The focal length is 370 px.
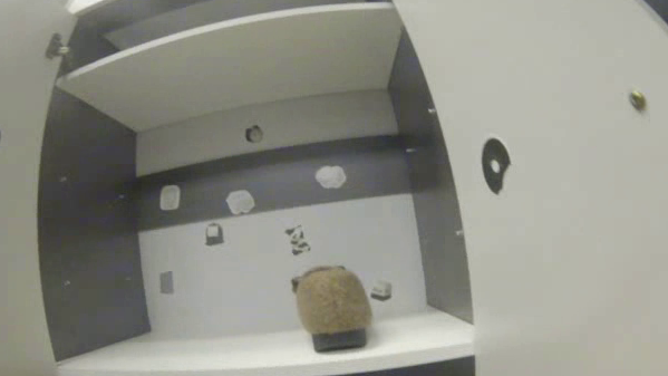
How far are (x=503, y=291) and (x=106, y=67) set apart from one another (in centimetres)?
58.0

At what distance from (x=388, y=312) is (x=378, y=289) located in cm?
4.8

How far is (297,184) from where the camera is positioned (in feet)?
2.02

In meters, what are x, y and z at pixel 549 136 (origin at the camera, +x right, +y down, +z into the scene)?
(0.115, -0.039, 0.168)

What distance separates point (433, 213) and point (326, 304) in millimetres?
234

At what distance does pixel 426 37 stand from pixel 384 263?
404 millimetres

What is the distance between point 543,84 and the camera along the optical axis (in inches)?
6.45

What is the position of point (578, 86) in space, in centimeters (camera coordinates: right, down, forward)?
(11.4, -6.3, 13.6)

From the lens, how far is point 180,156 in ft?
2.09

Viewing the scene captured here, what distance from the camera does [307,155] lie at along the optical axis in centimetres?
63.1

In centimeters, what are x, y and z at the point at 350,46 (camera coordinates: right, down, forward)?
(2.8, -25.2, 51.5)

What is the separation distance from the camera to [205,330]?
54.6cm

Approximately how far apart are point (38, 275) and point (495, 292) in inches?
18.91

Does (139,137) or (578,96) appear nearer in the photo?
(578,96)

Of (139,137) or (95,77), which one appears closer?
(95,77)

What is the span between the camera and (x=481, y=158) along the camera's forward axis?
0.26 metres

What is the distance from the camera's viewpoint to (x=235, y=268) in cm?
57.8

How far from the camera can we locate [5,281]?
0.25 metres

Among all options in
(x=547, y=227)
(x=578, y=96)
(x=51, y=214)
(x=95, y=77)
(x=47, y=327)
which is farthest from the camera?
(x=95, y=77)

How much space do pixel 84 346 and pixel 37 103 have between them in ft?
1.28

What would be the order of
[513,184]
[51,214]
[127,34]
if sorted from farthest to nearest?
[127,34] → [51,214] → [513,184]

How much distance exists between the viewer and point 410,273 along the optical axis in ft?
1.86

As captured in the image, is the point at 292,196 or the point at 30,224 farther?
the point at 292,196
